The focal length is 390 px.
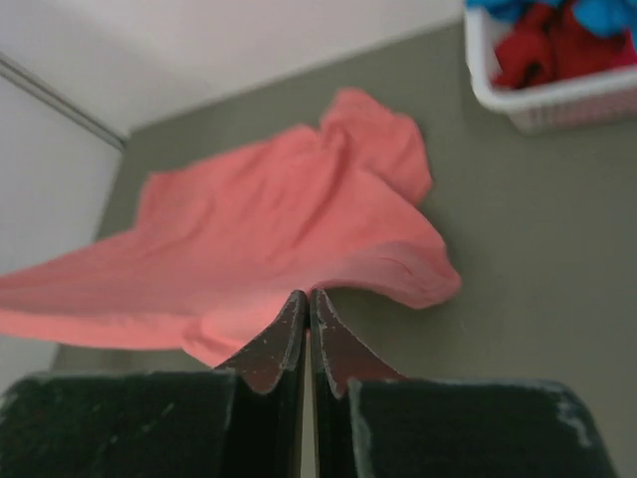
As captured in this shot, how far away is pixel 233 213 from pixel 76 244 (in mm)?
485

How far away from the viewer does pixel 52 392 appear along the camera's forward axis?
0.032 metres

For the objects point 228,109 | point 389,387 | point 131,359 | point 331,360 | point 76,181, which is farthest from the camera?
point 76,181

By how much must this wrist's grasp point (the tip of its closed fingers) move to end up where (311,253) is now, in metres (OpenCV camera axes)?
(-0.006, -0.005, 0.384)

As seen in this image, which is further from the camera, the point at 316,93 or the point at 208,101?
the point at 208,101

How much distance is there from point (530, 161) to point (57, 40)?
82.6 cm

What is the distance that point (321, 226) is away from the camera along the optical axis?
0.545 metres

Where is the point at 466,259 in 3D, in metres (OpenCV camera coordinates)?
(0.168, 0.019, 0.442)

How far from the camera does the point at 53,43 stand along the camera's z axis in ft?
2.366

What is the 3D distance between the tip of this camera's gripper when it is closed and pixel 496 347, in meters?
0.320

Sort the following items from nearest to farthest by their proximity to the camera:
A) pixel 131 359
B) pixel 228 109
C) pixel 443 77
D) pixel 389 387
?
1. pixel 389 387
2. pixel 443 77
3. pixel 131 359
4. pixel 228 109

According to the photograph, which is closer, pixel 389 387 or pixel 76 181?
pixel 389 387

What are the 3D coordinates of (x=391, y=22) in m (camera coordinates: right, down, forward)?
(0.116, -0.347, 0.611)

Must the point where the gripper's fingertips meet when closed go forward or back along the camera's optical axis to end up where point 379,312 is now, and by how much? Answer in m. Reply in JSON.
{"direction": "forward", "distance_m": 0.318}

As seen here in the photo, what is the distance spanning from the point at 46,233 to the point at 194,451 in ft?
3.228

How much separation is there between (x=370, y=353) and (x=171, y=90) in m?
0.861

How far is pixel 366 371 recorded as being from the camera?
2.96 inches

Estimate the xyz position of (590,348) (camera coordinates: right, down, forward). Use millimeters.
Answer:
(253, 98, 358)

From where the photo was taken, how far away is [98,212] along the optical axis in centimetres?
92.8

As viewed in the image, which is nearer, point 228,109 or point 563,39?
point 563,39

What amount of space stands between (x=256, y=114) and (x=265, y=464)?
73.5 centimetres

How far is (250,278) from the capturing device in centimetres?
55.6

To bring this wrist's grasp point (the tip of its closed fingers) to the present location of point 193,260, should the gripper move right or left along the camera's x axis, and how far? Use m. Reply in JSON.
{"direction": "left", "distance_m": 0.199}

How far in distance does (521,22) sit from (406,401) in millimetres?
507

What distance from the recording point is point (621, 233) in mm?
380

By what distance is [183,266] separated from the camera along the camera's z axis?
2.068 feet

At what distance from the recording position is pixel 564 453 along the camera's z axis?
3.0cm
